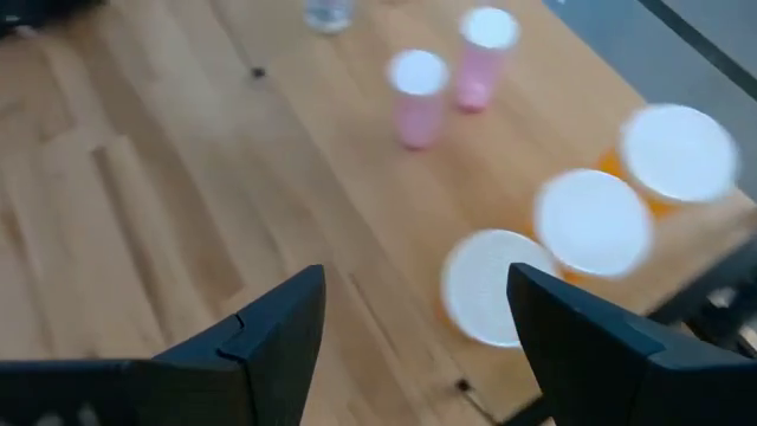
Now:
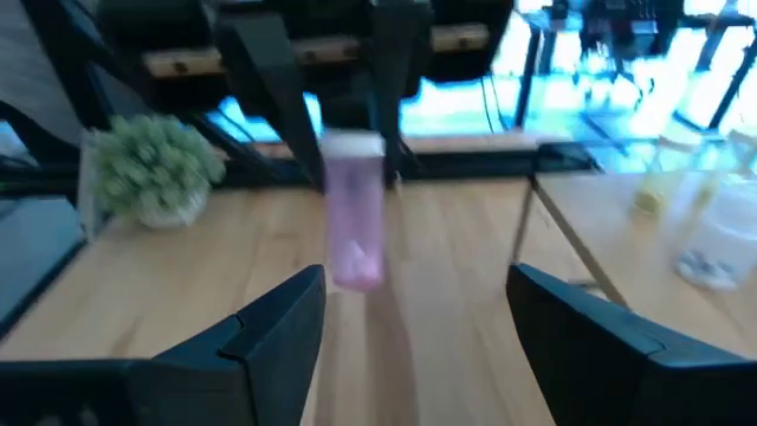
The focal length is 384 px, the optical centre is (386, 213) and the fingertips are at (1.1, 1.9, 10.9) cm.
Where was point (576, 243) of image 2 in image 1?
[220, 15]
